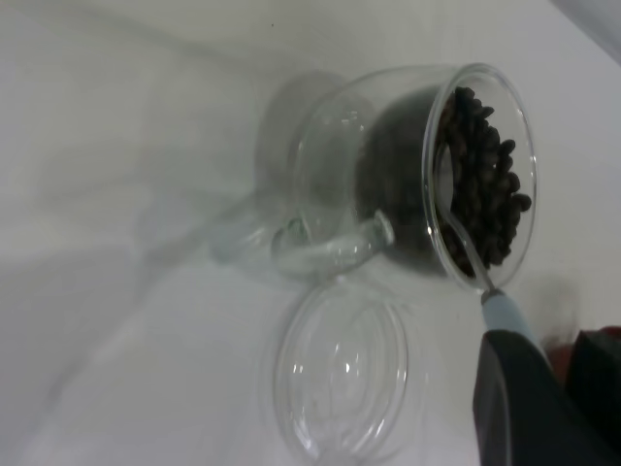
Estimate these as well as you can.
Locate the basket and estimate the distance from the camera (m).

no basket visible

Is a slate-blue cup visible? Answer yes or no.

no

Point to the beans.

(485, 184)

